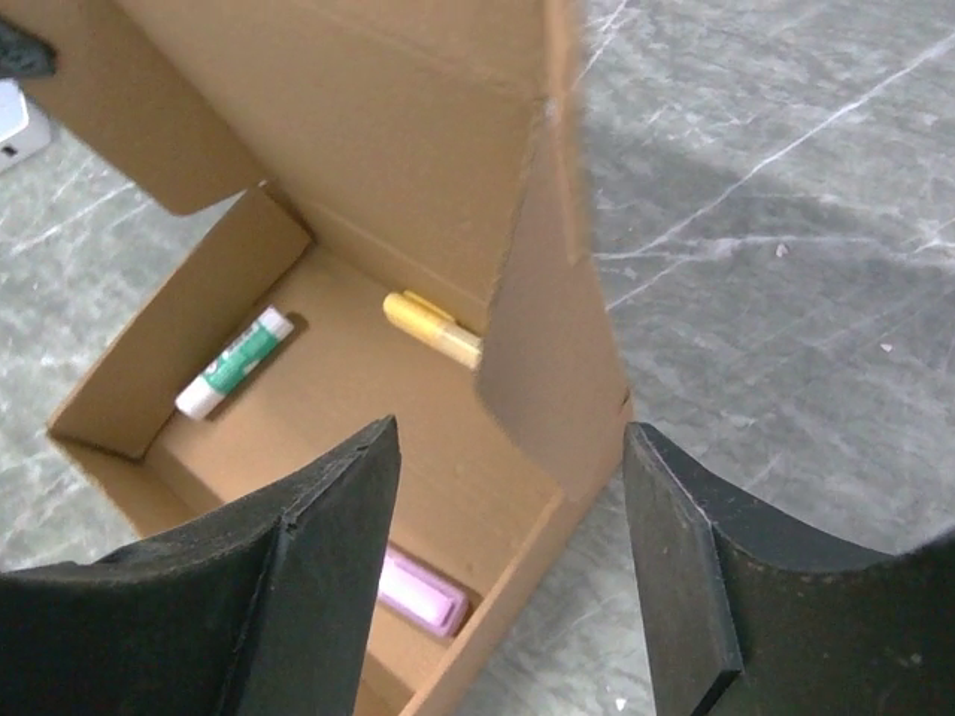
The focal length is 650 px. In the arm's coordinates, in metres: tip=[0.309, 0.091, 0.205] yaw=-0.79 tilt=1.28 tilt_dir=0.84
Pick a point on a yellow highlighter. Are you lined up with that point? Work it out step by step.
Yellow highlighter: at (412, 313)
Going straight down, the gripper lands at: (605, 543)
Gap right in the image ≈ -0.104 m
Gap up in the image ≈ 0.128 m
Image right, in the arm's axes = (cos(yaw), sin(yaw)) = (cos(-0.79), sin(-0.79)) = (0.704, -0.710)
Image up, in the arm's axes = (-sin(yaw), cos(yaw)) = (0.710, 0.704)
Move = gap right × image right + gap up × image up = -0.104 × (0.704, -0.710) + 0.128 × (0.710, 0.704) = (0.018, 0.164) m
Goal = tip + move = (0.309, 0.091) + (0.018, 0.164) = (0.327, 0.255) m
Length of the move = √(0.018² + 0.164²) = 0.165 m
Lined up (within 0.02 m)? 0.165 ≥ 0.02, so no
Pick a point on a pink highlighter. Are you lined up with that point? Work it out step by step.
Pink highlighter: at (417, 592)
Going straight down, the gripper lands at: (605, 543)
Gap right in the image ≈ -0.090 m
Gap up in the image ≈ -0.024 m
Image right, in the arm's axes = (cos(yaw), sin(yaw)) = (cos(-0.79), sin(-0.79)) = (0.704, -0.710)
Image up, in the arm's axes = (-sin(yaw), cos(yaw)) = (0.710, 0.704)
Move = gap right × image right + gap up × image up = -0.090 × (0.704, -0.710) + (-0.024) × (0.710, 0.704) = (-0.080, 0.047) m
Goal = tip + move = (0.309, 0.091) + (-0.080, 0.047) = (0.229, 0.138) m
Length of the move = √((-0.080)² + 0.047²) = 0.093 m
Lined up (within 0.02 m)? 0.093 ≥ 0.02, so no
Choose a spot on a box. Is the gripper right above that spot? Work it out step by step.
Box: at (373, 112)
Going straight down, the gripper lands at: (605, 543)
Gap right in the image ≈ -0.054 m
Gap up in the image ≈ 0.119 m
Image right, in the arm's axes = (cos(yaw), sin(yaw)) = (cos(-0.79), sin(-0.79)) = (0.704, -0.710)
Image up, in the arm's axes = (-sin(yaw), cos(yaw)) = (0.710, 0.704)
Move = gap right × image right + gap up × image up = -0.054 × (0.704, -0.710) + 0.119 × (0.710, 0.704) = (0.046, 0.122) m
Goal = tip + move = (0.309, 0.091) + (0.046, 0.122) = (0.355, 0.213) m
Length of the move = √(0.046² + 0.122²) = 0.130 m
Lined up (within 0.02 m)? 0.130 ≥ 0.02, so no
